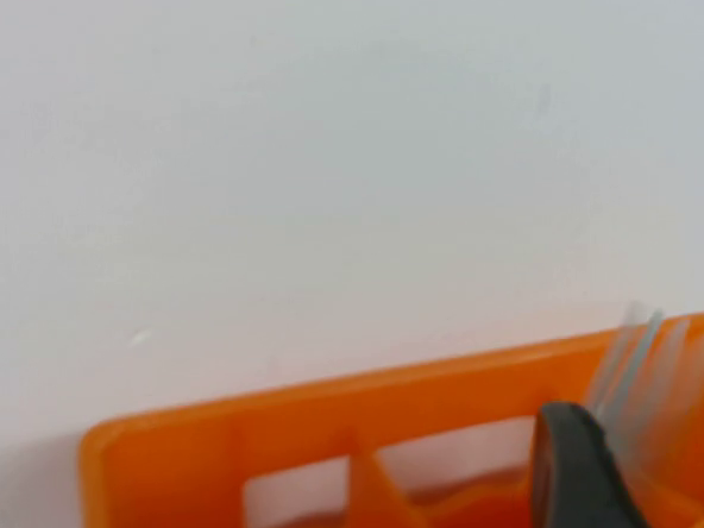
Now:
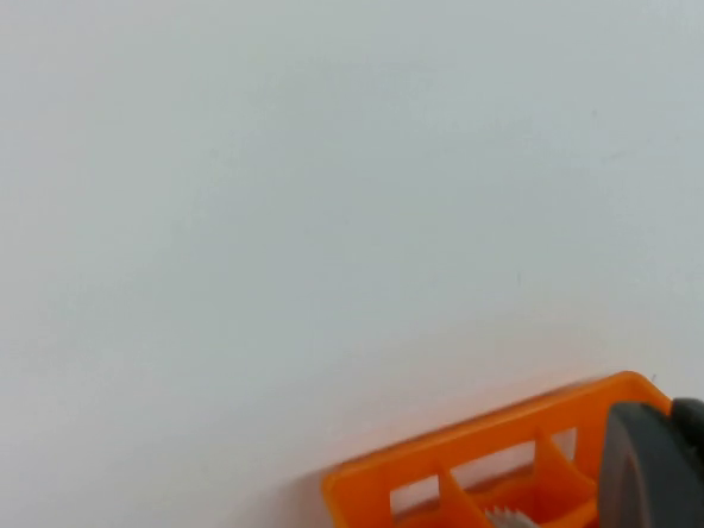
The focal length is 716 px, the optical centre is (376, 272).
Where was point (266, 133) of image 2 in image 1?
out of view
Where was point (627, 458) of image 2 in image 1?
on the gripper
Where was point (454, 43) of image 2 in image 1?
out of view
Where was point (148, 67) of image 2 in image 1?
out of view
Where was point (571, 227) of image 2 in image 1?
out of view
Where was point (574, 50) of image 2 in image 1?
out of view
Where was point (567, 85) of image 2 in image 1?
out of view
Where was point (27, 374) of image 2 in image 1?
out of view
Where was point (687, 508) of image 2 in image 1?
on the gripper
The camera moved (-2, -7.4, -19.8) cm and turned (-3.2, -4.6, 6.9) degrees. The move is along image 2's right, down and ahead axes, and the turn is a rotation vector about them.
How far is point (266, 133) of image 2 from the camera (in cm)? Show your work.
Same point in image 1: out of view, so can't triangulate
Depth ≈ 29.7 cm
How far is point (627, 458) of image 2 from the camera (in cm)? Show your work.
Same point in image 1: it moves with the camera, so can't triangulate
Depth ≈ 9.8 cm
